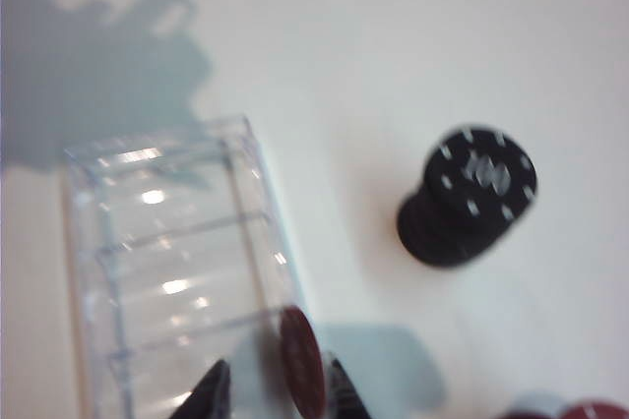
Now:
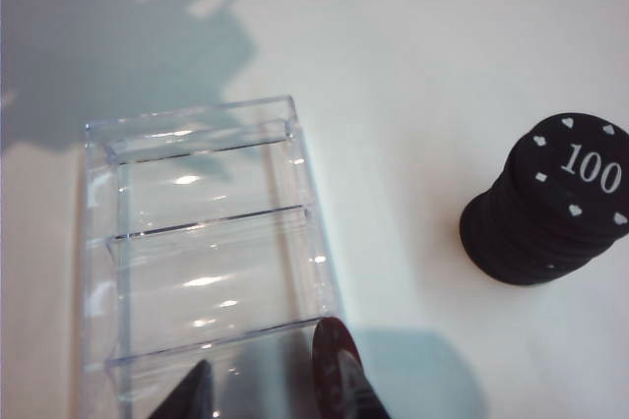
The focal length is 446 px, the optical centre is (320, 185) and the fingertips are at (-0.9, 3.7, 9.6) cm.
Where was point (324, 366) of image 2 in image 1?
[289, 346]
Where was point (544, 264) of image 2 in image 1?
[460, 252]
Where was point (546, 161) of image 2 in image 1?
[452, 172]
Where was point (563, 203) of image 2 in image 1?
[465, 206]
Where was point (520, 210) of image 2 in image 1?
[435, 212]
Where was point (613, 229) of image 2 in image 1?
[504, 223]
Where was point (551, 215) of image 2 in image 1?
[458, 216]
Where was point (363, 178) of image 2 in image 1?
[314, 183]
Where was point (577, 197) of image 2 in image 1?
[476, 200]
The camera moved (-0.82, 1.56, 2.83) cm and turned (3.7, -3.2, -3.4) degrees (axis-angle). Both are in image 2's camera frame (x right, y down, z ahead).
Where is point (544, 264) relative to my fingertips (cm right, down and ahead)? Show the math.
Match in image 1: (460, 252)
Lens distortion: small
Without the rotation = (460, 252) rotated by (-3.7, 3.2, 3.4) degrees = (485, 293)
Shift in x = 485 - 544 = -59 px
Pixels from centre = 485 - 320 = 165 px
Depth = (focal length × move right - pixels from centre × move ahead) / shift = (446 × (-0.82) - 165 × 2.83) / (-59) = (-365.72 - 466.95) / (-59) = -832.67 / (-59) = 14.1 cm
Right of the camera = (x - centre x) × depth / focal length = (544 - 320) × 14.1 / 446 = 7.1 cm
Down from the camera = (y - centre y) × depth / focal length = (264 - 185) × 14.1 / 446 = 2.5 cm
From the fingertips = (right, down, depth) - fingertips = (7.1, 2.5, 14.1) - (-0.9, 3.7, 9.6) = (8.0, -1.2, 4.5) cm
Between the fingers? no
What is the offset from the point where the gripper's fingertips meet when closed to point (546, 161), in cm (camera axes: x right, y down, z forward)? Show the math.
Match in image 1: (452, 172)
Lens distortion: small
Without the rotation = (452, 172) rotated by (-3.7, 3.2, 3.4) degrees = (479, 210)
Shift in x = 479 - 546 = -67 px
Pixels from centre = 479 - 320 = 159 px
Depth = (focal length × move right - pixels from centre × move ahead) / shift = (446 × (-0.82) - 159 × 2.83) / (-67) = (-365.72 - 449.97) / (-67) = -815.69 / (-67) = 12.2 cm
Right of the camera = (x - centre x) × depth / focal length = (546 - 320) × 12.2 / 446 = 6.2 cm
Down from the camera = (y - centre y) × depth / focal length = (161 - 185) × 12.2 / 446 = -0.7 cm
From the fingertips = (right, down, depth) - fingertips = (6.2, -0.7, 12.2) - (-0.9, 3.7, 9.6) = (7.1, -4.4, 2.6) cm
Between the fingers? no
